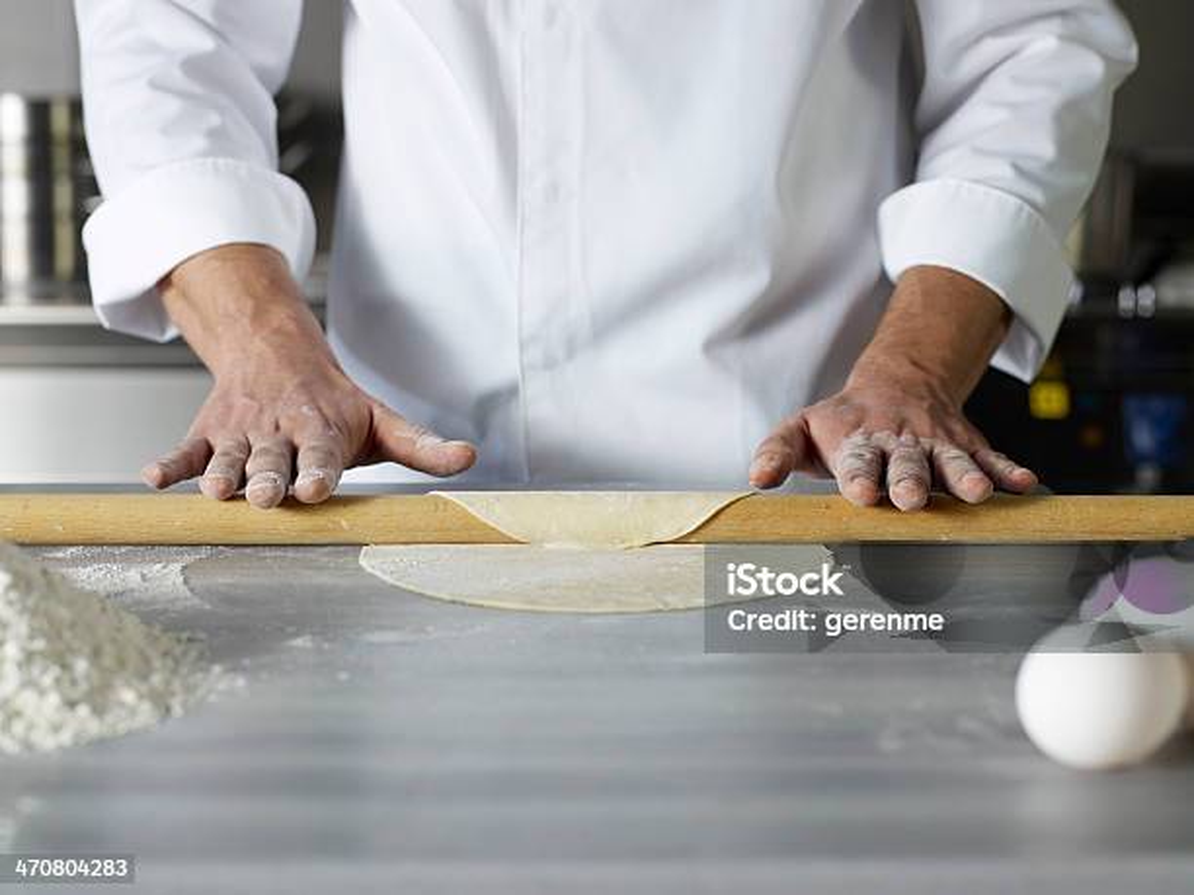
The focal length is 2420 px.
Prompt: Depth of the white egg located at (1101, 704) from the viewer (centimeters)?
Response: approx. 85.4cm

